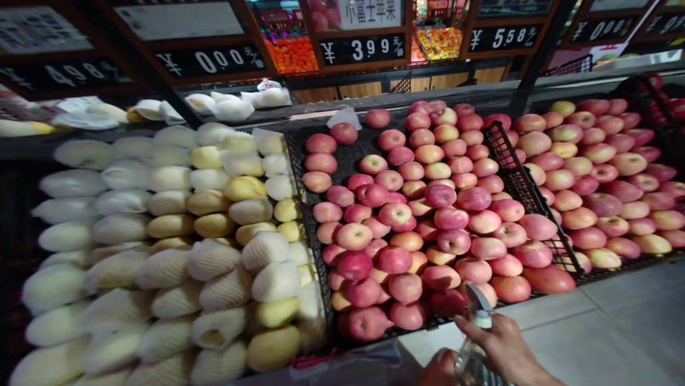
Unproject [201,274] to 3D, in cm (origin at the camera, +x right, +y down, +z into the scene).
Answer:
(-26.2, 20.7, 46.5)

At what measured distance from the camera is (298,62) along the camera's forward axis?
2.598 meters

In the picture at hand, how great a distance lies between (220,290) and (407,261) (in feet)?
1.185

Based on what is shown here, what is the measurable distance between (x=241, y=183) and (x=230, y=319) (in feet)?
1.189

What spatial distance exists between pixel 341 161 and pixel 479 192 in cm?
38.9

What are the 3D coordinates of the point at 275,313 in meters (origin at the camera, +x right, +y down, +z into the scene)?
(-0.121, 0.299, 0.426)

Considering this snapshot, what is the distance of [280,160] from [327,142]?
0.131 m

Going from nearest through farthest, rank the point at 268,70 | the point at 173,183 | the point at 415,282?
the point at 415,282 < the point at 173,183 < the point at 268,70

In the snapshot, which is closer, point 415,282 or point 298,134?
point 415,282

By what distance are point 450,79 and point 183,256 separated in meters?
3.666

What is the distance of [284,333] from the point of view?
1.408 feet

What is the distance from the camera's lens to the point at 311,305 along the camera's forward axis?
0.468 m

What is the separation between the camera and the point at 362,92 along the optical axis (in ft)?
9.447

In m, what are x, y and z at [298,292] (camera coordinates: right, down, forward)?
(-0.088, 0.279, 0.471)

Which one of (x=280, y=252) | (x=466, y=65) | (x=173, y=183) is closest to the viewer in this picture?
(x=280, y=252)

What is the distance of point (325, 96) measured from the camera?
105.82 inches

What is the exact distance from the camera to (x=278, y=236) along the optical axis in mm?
505

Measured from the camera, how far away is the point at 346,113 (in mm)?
683

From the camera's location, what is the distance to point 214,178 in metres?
0.596

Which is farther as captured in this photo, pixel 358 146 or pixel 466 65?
pixel 466 65

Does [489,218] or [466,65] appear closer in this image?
[489,218]

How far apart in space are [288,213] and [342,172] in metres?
0.209

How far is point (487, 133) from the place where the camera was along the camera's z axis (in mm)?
560
